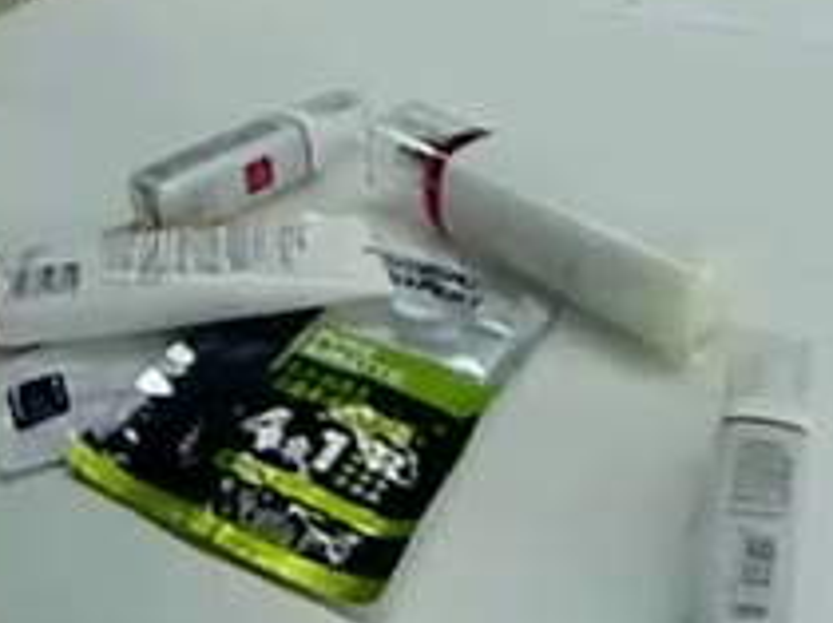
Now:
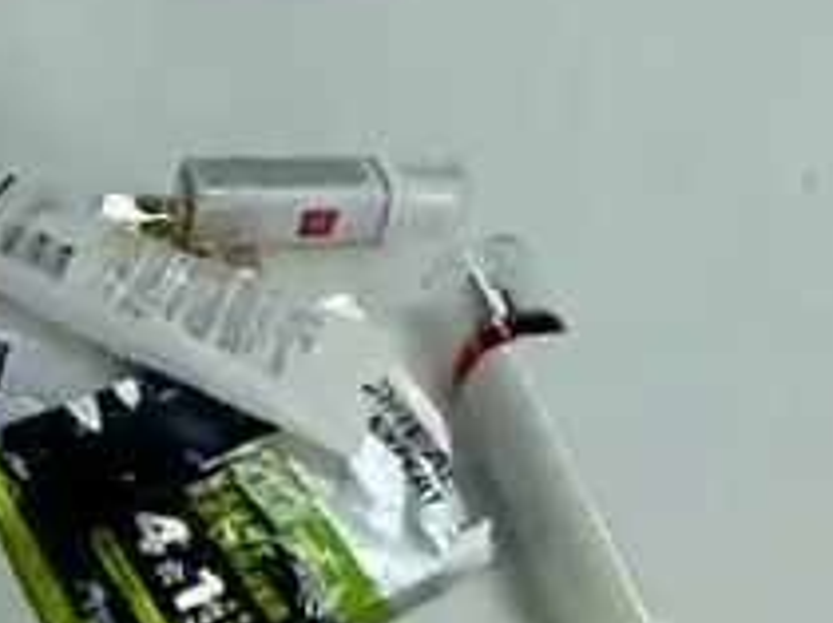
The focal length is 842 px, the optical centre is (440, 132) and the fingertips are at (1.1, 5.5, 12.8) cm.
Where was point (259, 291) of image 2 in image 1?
[243, 230]
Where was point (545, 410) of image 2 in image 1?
[515, 185]
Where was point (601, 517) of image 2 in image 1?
[608, 227]
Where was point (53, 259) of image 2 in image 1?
[64, 280]
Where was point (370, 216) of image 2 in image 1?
[297, 152]
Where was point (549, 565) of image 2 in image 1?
[593, 293]
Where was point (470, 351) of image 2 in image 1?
[430, 191]
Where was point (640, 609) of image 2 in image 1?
[684, 266]
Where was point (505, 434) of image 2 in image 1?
[497, 222]
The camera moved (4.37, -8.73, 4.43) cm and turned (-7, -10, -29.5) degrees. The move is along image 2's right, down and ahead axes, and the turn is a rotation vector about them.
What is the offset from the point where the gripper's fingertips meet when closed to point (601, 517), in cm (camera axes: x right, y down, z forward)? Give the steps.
Match in image 1: (608, 227)
Lens distortion: too large to triangulate
Depth by eye ≈ 24.9 cm
Right of the camera ≈ 5.2 cm
Down from the camera ≈ 12.5 cm
From the fingertips = (right, down, depth) - fingertips = (5.2, 12.5, 24.9) - (1.1, 5.5, 12.8) = (4.1, 7.0, 12.1) cm
Is that point where the fingertips would close? no
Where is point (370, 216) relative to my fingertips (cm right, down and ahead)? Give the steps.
Match in image 1: (297, 152)
Lens distortion: small
With the camera's turn undone = (297, 152) rotated by (7, 10, 29.5) degrees = (473, 18)
Shift in y = 18 - 216 = -198 px
Pixels from centre = 18 - 132 = -114 px
Depth = (focal length × move down - pixels from centre × move ahead) / shift = (842 × (-8.73) - (-114) × 4.43) / (-198) = (-7350.66 - (-505.02)) / (-198) = -6845.64 / (-198) = 34.6 cm
Right of the camera = (x - centre x) × depth / focal length = (370 - 440) × 34.6 / 842 = -2.9 cm
Down from the camera = (y - centre y) × depth / focal length = (216 - 132) × 34.6 / 842 = 3.5 cm
From the fingertips = (right, down, depth) - fingertips = (-2.9, 3.5, 34.6) - (1.1, 5.5, 12.8) = (-4.0, -2.0, 21.8) cm
Is that point where the fingertips would close? no
